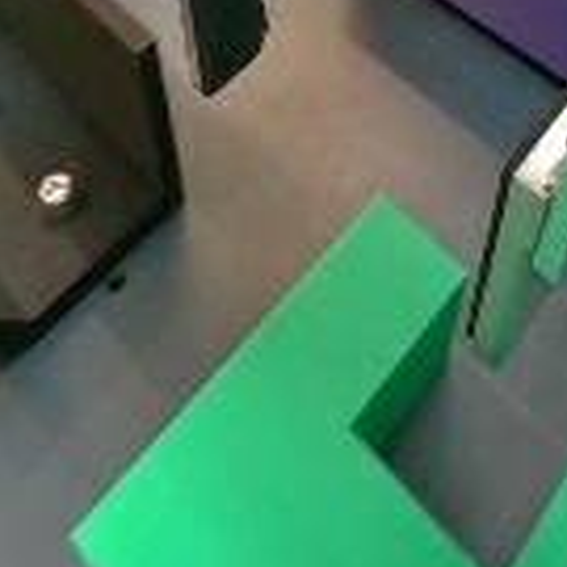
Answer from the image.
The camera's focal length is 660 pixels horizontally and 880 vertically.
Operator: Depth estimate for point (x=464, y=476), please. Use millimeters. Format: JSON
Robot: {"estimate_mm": 170}
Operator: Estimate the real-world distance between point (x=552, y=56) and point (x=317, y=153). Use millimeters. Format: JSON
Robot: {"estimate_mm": 89}
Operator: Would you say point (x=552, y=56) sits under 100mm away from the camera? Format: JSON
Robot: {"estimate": false}
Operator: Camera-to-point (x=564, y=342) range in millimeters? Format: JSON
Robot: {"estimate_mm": 187}
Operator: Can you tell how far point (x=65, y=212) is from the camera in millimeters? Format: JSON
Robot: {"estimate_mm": 207}
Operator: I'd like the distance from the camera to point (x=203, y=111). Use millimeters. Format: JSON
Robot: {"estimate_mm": 238}
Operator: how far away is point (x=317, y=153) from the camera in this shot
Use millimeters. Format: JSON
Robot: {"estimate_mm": 226}
